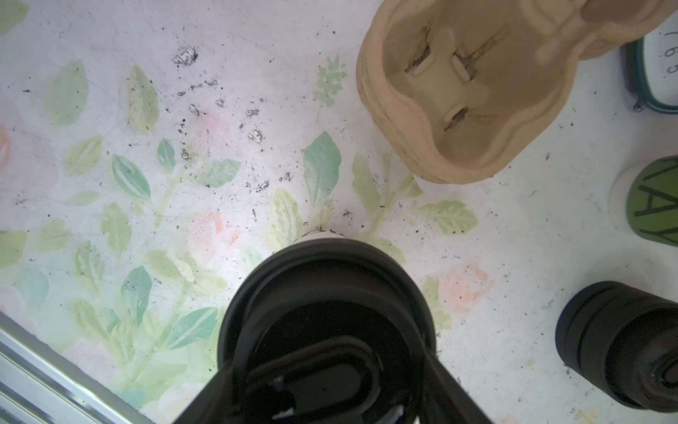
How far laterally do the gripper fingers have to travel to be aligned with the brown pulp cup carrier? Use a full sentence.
The sideways correction needed to align the end effector with the brown pulp cup carrier is 9.6 cm to the right.
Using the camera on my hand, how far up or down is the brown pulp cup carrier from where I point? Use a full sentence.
Seen from the wrist camera, the brown pulp cup carrier sits off the gripper axis vertically, at 10.4 cm up.
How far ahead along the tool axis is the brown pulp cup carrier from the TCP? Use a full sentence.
Projected onto the approach axis, the distance from the fingertips to the brown pulp cup carrier comes to 12.9 cm.
